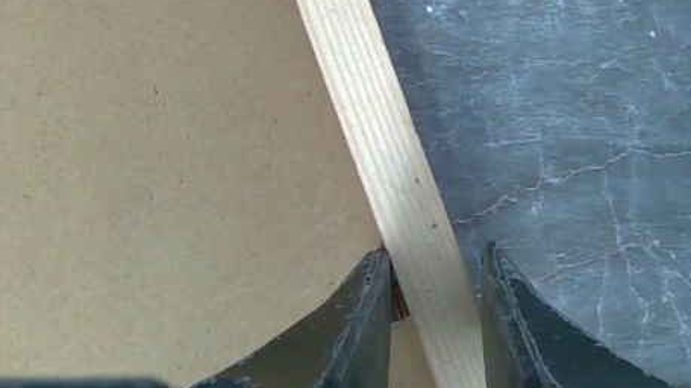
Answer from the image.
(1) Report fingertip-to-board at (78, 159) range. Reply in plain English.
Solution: Straight-line range from the fingertips to the board at (78, 159): 91 millimeters.
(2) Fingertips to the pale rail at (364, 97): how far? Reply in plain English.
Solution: Straight-line range from the fingertips to the pale rail at (364, 97): 43 millimeters.
